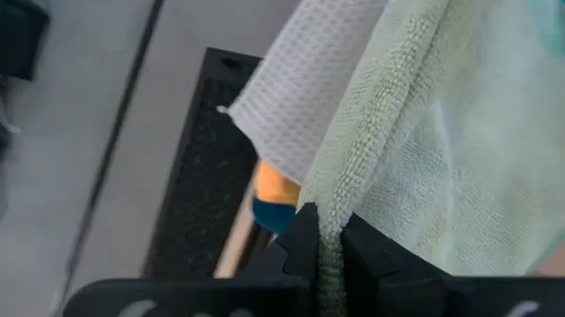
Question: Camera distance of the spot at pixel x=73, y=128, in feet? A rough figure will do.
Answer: 6

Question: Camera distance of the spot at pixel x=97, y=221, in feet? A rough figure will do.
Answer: 6

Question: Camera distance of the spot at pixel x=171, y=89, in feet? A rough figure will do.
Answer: 5

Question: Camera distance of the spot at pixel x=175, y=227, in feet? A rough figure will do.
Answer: 2

